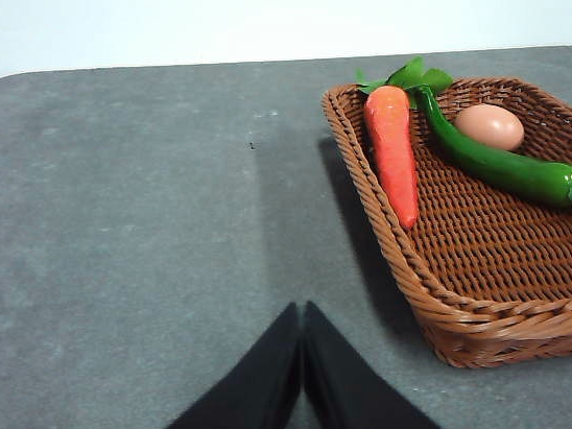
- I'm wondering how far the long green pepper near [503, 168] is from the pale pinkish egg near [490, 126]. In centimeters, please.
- Around 5.8 cm.
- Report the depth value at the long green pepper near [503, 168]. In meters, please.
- Around 0.357 m.
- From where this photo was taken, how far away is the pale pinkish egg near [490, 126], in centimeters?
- Around 39.9 cm.
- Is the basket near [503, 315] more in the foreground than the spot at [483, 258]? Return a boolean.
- True
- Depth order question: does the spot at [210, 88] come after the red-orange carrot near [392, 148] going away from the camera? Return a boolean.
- True
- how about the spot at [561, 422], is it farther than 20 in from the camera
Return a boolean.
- False
